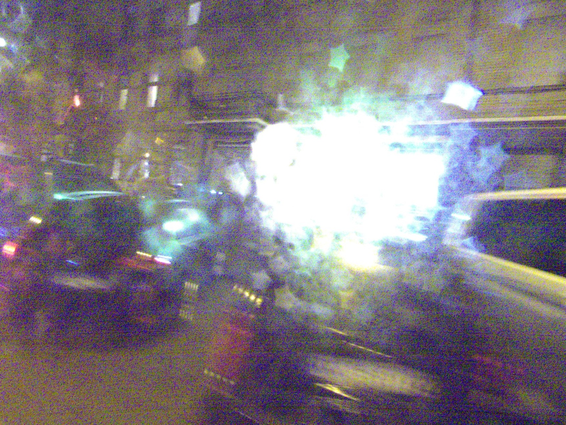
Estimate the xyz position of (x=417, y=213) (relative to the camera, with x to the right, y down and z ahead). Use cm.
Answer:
(414, 2, 1071)

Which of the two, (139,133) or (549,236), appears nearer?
(549,236)

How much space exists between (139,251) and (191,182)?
1306 centimetres

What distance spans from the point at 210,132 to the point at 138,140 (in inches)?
208

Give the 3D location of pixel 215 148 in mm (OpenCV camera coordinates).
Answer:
(-2917, -2625, 15107)

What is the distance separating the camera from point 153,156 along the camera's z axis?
57.0 feet

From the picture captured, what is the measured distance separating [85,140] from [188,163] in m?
4.26

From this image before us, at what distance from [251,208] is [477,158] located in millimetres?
6511

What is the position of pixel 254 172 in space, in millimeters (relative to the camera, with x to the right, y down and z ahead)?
(-1159, -1520, 13926)

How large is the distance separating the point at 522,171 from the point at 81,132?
18391 millimetres

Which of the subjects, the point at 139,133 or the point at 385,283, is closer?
the point at 385,283

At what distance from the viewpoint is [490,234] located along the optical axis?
11.3 feet

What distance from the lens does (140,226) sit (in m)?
3.33

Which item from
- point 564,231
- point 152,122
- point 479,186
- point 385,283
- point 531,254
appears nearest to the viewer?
point 564,231

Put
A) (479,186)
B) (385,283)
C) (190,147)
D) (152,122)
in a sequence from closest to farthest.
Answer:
(385,283) → (479,186) → (190,147) → (152,122)

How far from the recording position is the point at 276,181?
44.3 feet

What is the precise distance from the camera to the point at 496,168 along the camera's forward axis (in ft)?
32.4

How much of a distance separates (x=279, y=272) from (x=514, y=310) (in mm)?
2485

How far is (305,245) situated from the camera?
1956mm

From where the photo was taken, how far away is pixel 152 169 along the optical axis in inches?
684

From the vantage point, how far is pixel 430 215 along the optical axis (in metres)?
10.4

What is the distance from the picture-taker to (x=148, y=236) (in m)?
3.26
